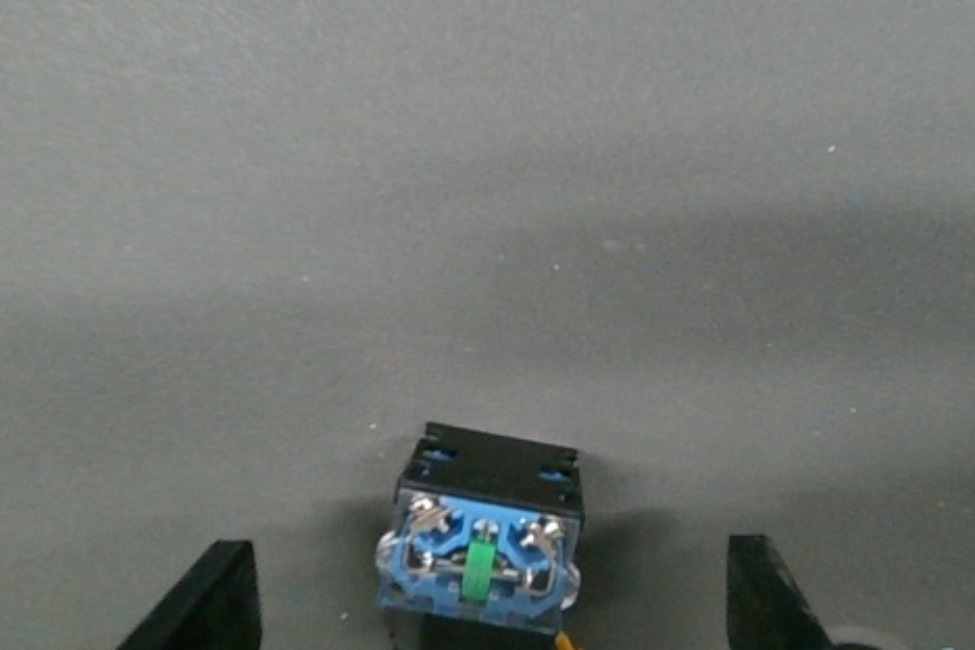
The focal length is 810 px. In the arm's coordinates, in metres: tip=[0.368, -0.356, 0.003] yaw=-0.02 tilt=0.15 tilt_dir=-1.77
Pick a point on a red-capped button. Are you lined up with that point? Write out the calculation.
Red-capped button: pixel (473, 578)
Where the gripper would land: (495, 591)
Gap right in the image ≈ -0.001 m
Gap up in the image ≈ 0.014 m
Image right, in the arm's axes = (cos(yaw), sin(yaw)) = (cos(-0.02), sin(-0.02)) = (1.000, -0.020)
Image up, in the arm's axes = (-sin(yaw), cos(yaw)) = (0.020, 1.000)
Move = gap right · image right + gap up · image up = -0.001 · (1.000, -0.020) + 0.014 · (0.020, 1.000) = (-0.001, 0.014) m
Goal = tip + move = (0.368, -0.356) + (-0.001, 0.014) = (0.367, -0.342) m
Distance to move = √((-0.001)² + 0.014²) = 0.014 m
Lined up (within 0.02 m)? 0.014 < 0.02, so yes
